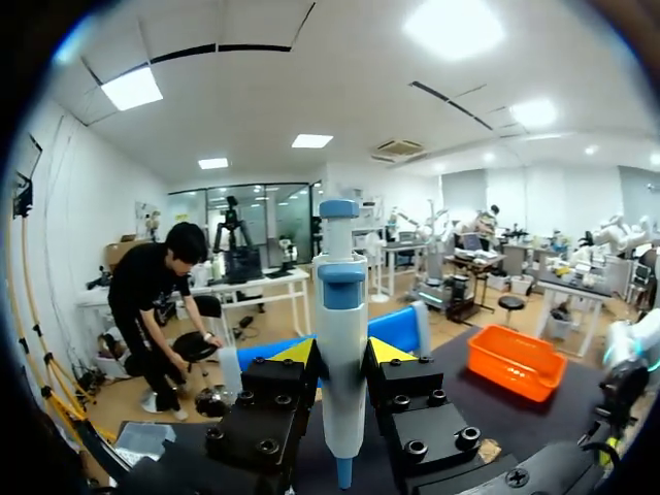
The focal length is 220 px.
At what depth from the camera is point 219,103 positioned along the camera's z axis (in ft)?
5.735

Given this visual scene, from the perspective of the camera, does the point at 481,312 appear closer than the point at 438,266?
Yes

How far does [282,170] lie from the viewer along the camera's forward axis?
522.1 cm

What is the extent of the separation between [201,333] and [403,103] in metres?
3.049

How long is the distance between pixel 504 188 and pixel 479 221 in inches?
56.85

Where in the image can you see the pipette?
(340, 309)

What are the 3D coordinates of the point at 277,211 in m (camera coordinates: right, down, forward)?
(-1.690, -1.258, 5.680)

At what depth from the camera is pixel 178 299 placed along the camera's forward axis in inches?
51.37

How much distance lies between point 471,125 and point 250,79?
3.022 meters

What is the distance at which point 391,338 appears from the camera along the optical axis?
294 millimetres

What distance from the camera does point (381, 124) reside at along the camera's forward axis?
9.161 ft

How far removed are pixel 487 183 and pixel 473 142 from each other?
5.748 feet

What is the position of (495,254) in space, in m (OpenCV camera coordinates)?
(1.822, -0.049, 2.110)

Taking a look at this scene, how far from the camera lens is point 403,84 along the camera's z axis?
168.7 cm

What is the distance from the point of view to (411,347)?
12.10 inches

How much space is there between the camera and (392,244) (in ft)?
11.037

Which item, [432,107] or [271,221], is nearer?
[432,107]
